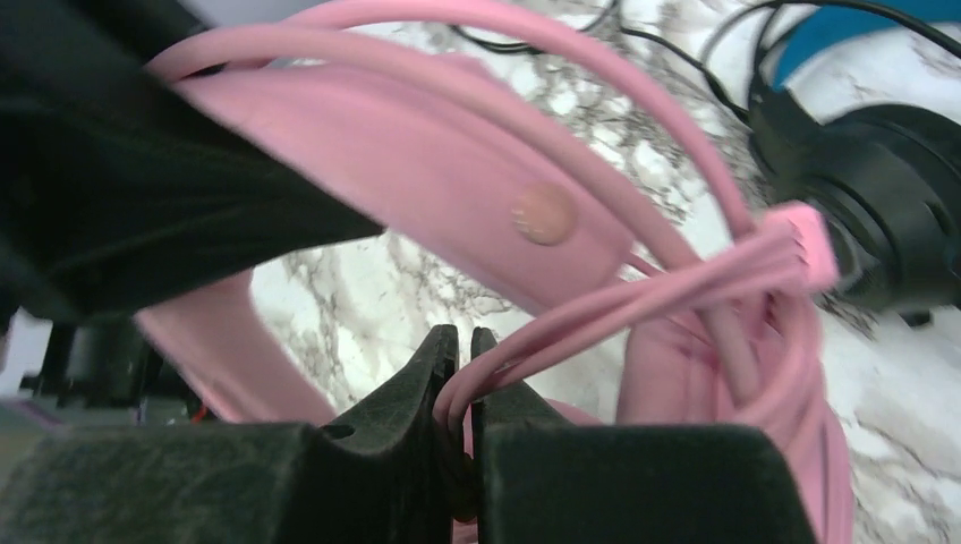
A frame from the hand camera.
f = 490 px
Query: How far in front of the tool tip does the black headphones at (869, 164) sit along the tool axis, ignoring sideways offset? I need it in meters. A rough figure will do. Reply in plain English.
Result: The black headphones at (869, 164) lies ahead of the gripper tips, along the gripper axis, by 0.09m.
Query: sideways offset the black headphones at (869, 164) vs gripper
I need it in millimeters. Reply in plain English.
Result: Measured left/right from the fingertips, the black headphones at (869, 164) sits 170mm right.
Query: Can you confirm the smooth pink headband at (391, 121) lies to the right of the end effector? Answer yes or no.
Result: no
